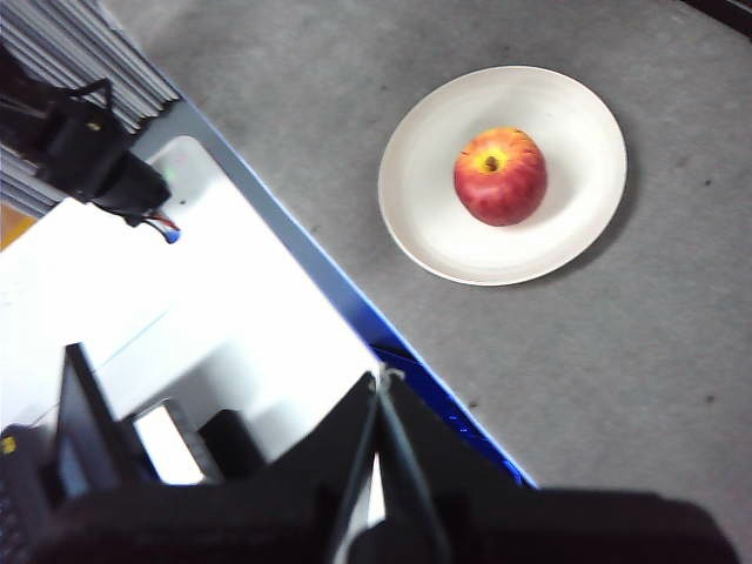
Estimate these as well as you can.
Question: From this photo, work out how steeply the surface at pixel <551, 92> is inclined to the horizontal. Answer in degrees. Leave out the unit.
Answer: 30

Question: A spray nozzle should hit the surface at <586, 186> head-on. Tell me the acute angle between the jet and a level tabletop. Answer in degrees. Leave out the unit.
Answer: 69

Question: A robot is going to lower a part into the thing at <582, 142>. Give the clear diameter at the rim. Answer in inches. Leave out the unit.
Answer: 7.3

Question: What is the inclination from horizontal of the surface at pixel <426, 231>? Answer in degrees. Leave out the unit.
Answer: 14

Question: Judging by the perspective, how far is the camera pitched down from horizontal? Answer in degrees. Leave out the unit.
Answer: 65

